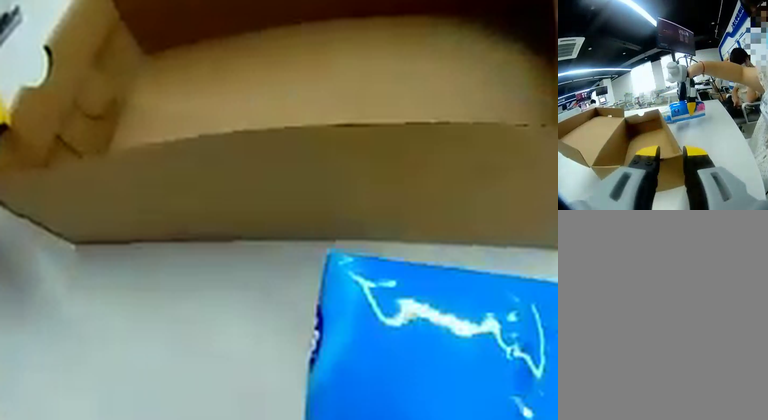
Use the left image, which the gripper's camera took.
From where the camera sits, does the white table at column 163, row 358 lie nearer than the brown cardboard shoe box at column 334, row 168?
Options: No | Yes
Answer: No
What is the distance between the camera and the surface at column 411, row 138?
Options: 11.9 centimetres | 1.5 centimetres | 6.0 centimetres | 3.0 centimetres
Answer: 11.9 centimetres
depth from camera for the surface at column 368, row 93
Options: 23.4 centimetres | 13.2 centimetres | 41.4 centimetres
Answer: 23.4 centimetres
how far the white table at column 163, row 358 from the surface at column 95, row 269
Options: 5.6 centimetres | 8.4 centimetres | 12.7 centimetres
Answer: 8.4 centimetres
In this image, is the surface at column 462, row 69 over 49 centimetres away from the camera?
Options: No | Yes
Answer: No
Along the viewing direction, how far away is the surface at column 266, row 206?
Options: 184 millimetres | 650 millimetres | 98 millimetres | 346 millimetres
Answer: 184 millimetres
